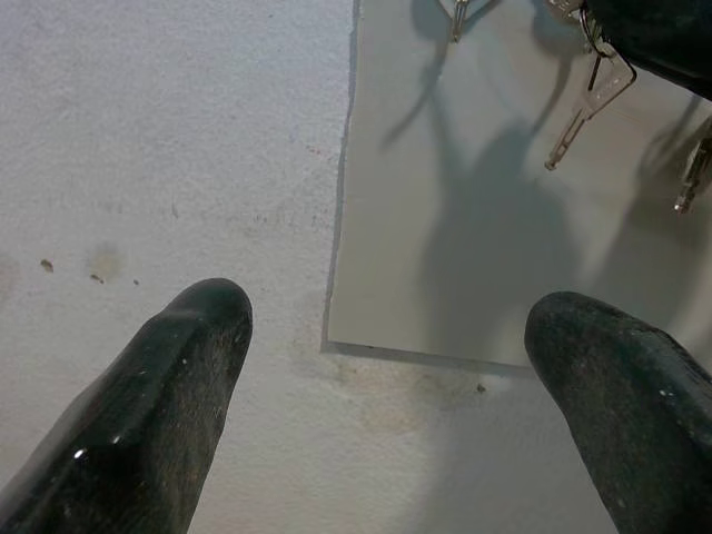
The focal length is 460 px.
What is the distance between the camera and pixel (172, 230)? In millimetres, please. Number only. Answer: 262
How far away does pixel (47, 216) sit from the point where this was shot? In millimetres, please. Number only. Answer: 271
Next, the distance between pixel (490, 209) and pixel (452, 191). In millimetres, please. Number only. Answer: 22
